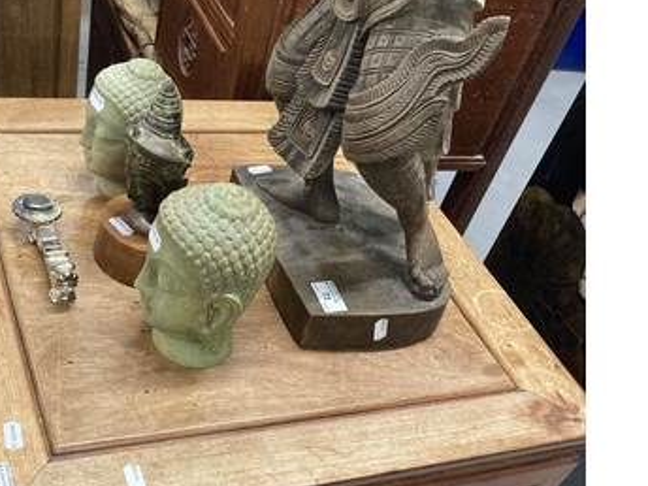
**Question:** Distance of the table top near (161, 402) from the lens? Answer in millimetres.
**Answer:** 1014 millimetres

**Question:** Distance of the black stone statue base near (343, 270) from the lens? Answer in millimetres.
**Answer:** 1098 millimetres

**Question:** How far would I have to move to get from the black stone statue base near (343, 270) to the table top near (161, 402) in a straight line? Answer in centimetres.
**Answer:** 21.3 centimetres

